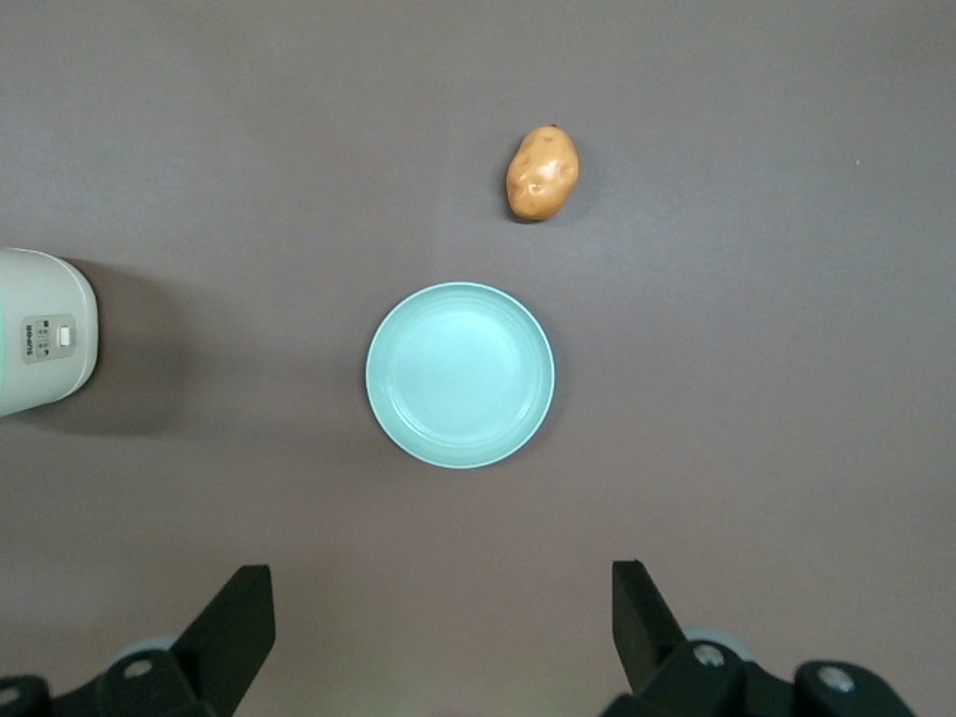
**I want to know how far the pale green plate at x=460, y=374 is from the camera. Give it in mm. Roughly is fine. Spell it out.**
Six hundred eighteen millimetres.

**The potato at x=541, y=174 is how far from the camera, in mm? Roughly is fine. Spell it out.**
Five hundred fifty-three millimetres.

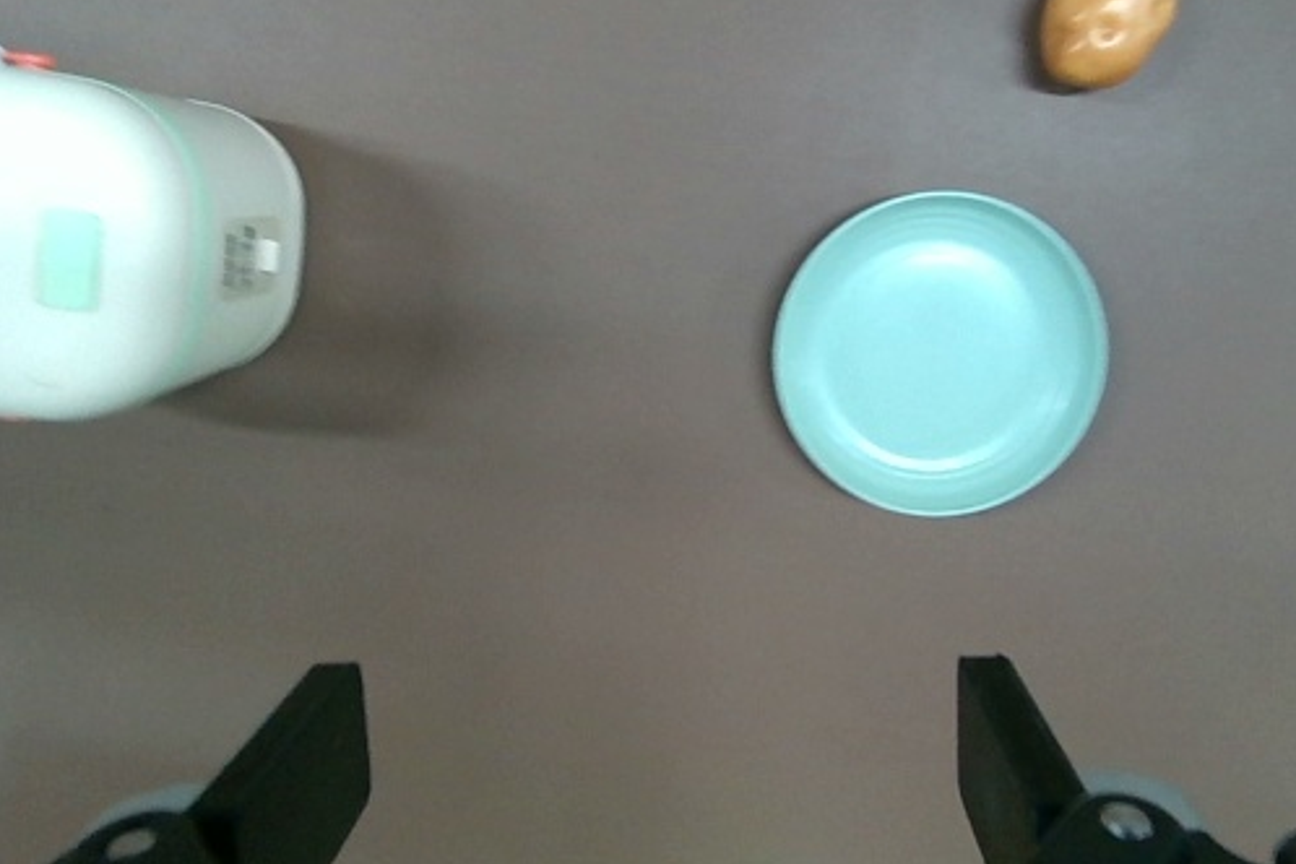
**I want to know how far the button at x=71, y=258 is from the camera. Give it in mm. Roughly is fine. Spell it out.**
Four hundred forty-three millimetres.

